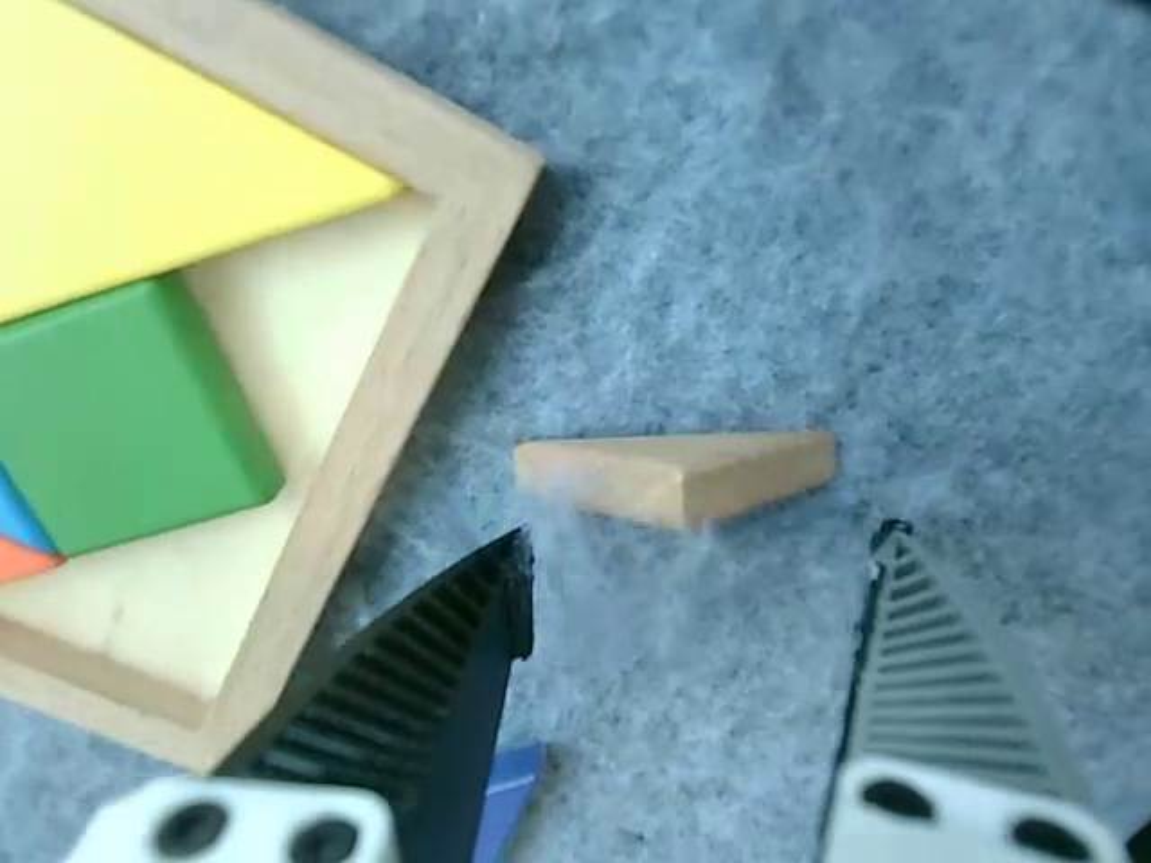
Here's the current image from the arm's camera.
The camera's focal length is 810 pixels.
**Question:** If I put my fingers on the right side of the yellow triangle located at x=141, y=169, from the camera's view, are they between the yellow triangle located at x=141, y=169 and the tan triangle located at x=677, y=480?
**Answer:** yes

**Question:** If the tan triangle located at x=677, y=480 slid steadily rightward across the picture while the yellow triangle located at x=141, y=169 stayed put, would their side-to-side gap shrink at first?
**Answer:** no

